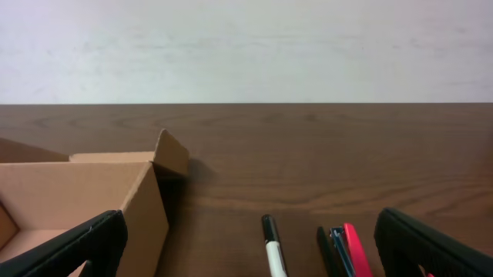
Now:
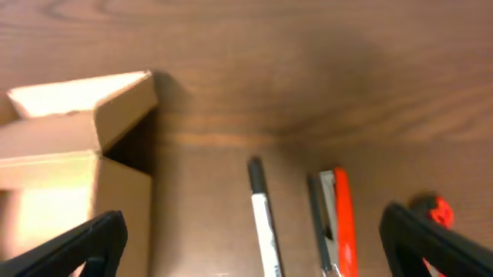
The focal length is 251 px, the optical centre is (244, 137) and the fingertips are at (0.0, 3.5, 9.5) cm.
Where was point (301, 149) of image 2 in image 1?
[309, 214]
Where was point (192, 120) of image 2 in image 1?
[214, 189]
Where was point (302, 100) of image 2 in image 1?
[307, 182]
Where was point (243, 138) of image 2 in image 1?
[258, 204]
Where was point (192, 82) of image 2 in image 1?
[217, 166]
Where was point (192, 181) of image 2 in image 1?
[206, 234]
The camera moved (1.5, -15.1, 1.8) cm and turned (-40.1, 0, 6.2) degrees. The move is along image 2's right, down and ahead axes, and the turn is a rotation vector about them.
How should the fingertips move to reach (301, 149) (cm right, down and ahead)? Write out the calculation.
In image 1: (309, 214)
Lens distortion: small
With the camera's turn undone = (309, 214) rotated by (40.1, 0, -6.2) degrees = (310, 22)
Disparity in y = 22 - 149 = -127 px
Pixels from centre = 22 - 137 = -115 px
Depth = (focal length * move down - pixels from centre * move ahead) / disparity = (251 * (-15.1) - (-115) * 1.8) / (-127) = (-3790.1 - (-207)) / (-127) = -3583.1 / (-127) = 28.2 cm
Right of the camera = (x - centre x) * depth / focal length = (301 - 244) * 28.2 / 251 = 6.4 cm
Down from the camera = (y - centre y) * depth / focal length = (149 - 137) * 28.2 / 251 = 1.3 cm
From the fingertips = (right, down, depth) - fingertips = (6.4, 1.3, 28.2) - (0.0, 3.5, 9.5) = (6.4, -2.2, 18.7) cm
Would closing now pinch that exact spot? no
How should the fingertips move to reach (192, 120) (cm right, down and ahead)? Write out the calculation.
In image 1: (214, 189)
Lens distortion: small
With the camera's turn undone = (214, 189) rotated by (40.1, 0, -6.2) degrees = (207, 5)
Disparity in y = 5 - 120 = -115 px
Pixels from centre = 5 - 137 = -132 px
Depth = (focal length * move down - pixels from centre * move ahead) / disparity = (251 * (-15.1) - (-132) * 1.8) / (-115) = (-3790.1 - (-237.6)) / (-115) = -3552.5 / (-115) = 30.9 cm
Right of the camera = (x - centre x) * depth / focal length = (192 - 244) * 30.9 / 251 = -6.4 cm
Down from the camera = (y - centre y) * depth / focal length = (120 - 137) * 30.9 / 251 = -2.1 cm
From the fingertips = (right, down, depth) - fingertips = (-6.4, -2.1, 30.9) - (0.0, 3.5, 9.5) = (-6.4, -5.6, 21.4) cm
Would closing now pinch that exact spot? no
